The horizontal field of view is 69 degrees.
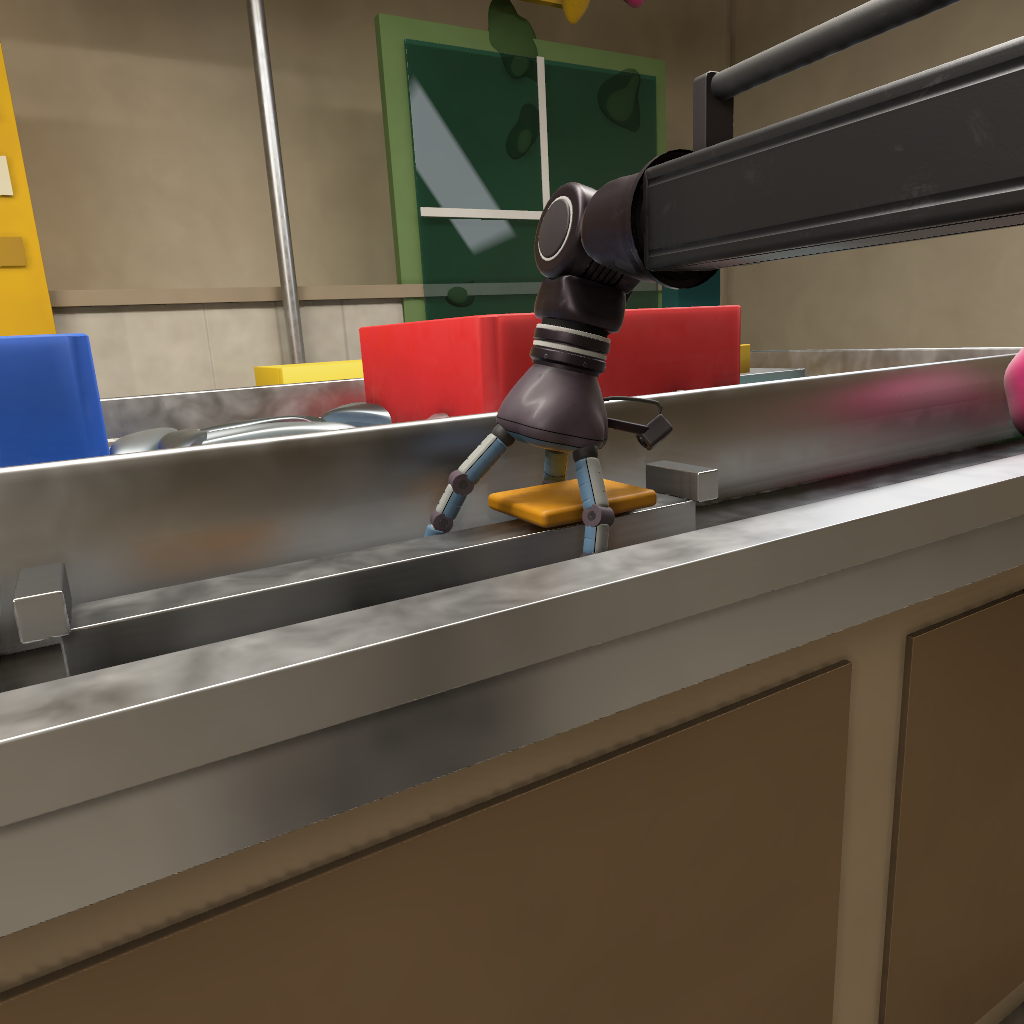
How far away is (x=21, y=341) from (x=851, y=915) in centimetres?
109.0

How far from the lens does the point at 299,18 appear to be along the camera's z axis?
387.9 centimetres

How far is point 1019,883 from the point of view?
1.04 meters

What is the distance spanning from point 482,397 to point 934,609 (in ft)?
1.94

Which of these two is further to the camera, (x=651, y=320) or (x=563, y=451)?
(x=651, y=320)

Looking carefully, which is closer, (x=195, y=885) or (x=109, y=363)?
(x=195, y=885)

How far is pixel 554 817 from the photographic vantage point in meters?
0.58

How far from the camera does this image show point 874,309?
4678mm

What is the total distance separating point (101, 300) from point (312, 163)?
162.5cm

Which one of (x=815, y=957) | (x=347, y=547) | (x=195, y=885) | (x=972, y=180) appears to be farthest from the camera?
(x=815, y=957)

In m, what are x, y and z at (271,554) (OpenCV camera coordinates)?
(-0.192, 0.034, 0.594)

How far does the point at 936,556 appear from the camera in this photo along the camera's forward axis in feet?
2.22

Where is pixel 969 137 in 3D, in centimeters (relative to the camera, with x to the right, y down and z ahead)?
(17.5, -14.4, 28.5)

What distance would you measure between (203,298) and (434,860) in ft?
10.08

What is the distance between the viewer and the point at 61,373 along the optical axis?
2.549ft

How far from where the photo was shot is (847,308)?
190.48 inches

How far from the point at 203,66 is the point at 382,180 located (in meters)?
1.02

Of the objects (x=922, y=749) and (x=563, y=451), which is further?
(x=922, y=749)

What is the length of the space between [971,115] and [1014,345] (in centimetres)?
457.9

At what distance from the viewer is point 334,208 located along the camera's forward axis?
413.3cm

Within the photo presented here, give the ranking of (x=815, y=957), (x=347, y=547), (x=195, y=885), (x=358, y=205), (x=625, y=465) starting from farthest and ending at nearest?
(x=358, y=205) > (x=815, y=957) > (x=625, y=465) > (x=347, y=547) > (x=195, y=885)

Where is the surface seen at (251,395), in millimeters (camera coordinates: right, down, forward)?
(-494, -221, 1407)

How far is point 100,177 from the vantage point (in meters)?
3.57
